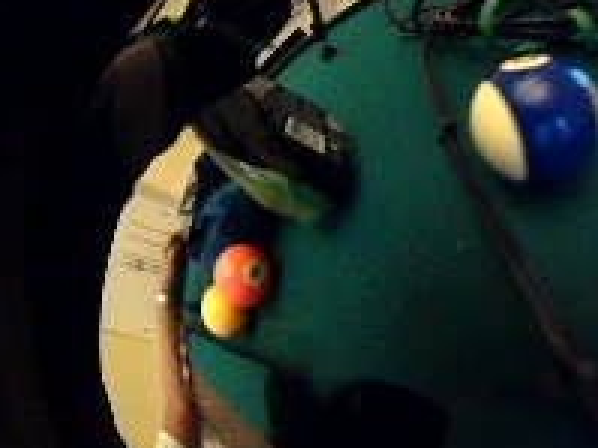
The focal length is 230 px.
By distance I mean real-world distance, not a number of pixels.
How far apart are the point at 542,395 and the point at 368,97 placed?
292 mm

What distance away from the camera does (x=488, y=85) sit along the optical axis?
0.199 ft

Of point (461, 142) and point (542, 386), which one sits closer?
point (542, 386)

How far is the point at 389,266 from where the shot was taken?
0.130 meters

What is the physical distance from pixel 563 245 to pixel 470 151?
7.9 cm

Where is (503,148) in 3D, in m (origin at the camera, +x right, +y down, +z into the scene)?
(0.068, -0.032, 0.058)

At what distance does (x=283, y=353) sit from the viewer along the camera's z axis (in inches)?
7.56

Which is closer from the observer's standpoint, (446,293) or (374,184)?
(446,293)

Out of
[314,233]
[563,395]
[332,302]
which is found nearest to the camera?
[563,395]

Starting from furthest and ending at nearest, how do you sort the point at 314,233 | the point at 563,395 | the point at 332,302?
the point at 314,233
the point at 332,302
the point at 563,395

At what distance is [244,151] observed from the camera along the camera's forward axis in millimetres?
138

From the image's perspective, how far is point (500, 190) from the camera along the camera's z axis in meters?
0.086

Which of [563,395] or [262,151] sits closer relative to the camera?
[563,395]

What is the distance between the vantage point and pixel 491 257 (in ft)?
0.263

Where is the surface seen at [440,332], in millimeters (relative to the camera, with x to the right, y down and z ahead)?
(66, 54, 89)

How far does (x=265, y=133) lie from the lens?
0.147m

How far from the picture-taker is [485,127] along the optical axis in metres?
0.063

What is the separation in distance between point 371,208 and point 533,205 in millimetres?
107

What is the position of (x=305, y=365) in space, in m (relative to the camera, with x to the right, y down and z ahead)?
(-0.004, 0.108, 0.165)

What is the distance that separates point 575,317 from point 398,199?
0.408ft

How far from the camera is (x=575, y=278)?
4.3cm

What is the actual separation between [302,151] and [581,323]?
18.6 centimetres

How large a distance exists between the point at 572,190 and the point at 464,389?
11.6 cm
